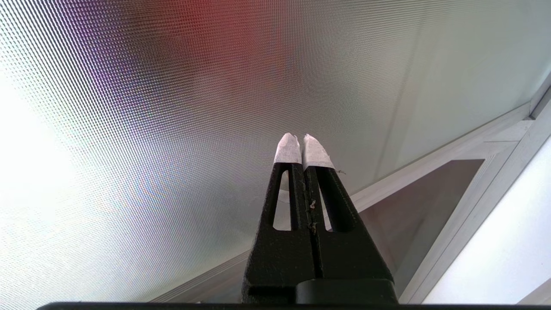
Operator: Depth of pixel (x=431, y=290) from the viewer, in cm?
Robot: ~70.6 centimetres.
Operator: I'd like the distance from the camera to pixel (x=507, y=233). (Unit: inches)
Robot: ~18.5 inches.
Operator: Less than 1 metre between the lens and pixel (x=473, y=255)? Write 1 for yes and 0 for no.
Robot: 1
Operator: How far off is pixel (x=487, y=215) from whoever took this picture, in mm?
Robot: ~507 millimetres.
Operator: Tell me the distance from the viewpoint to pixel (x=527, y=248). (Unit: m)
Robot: ~0.434 metres.
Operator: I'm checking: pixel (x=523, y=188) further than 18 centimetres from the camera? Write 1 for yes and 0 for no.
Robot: 1
